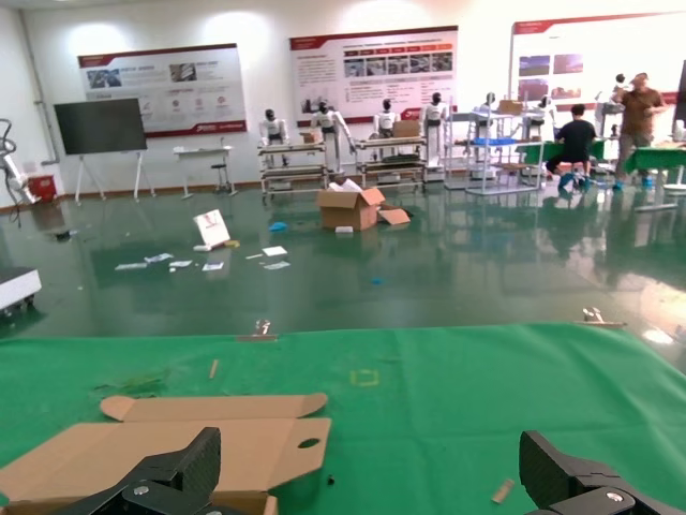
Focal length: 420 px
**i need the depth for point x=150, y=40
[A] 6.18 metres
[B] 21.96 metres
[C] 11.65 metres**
A

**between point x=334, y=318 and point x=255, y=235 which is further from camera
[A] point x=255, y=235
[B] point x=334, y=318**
A

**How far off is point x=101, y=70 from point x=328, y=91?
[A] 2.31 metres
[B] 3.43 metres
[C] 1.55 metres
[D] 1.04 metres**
B

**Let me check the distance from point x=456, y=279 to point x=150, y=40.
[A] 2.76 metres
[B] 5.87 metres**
B

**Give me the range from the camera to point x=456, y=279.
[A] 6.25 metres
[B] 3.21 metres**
B

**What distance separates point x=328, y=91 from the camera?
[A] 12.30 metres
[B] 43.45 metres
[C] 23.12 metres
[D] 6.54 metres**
D

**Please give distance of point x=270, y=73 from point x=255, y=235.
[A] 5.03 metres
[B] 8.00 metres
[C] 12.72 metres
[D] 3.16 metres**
D

